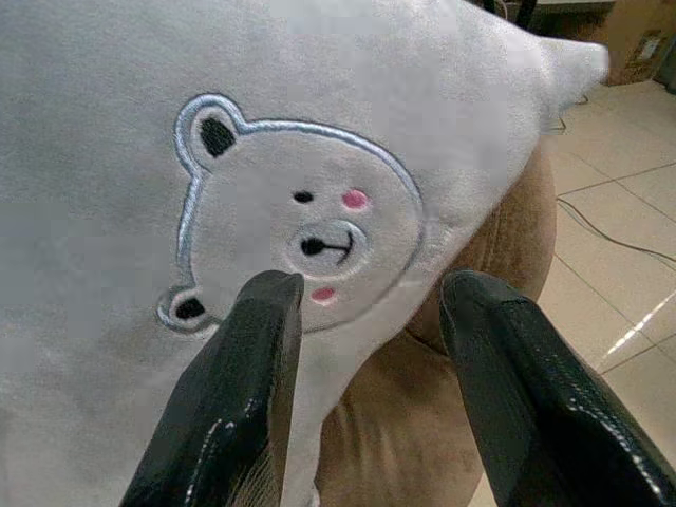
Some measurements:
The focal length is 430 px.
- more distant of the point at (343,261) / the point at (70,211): point at (343,261)
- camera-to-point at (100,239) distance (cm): 14
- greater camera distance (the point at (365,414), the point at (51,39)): point at (365,414)
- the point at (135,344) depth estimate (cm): 16
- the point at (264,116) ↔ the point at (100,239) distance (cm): 7
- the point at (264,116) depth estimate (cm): 13
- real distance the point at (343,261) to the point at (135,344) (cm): 9
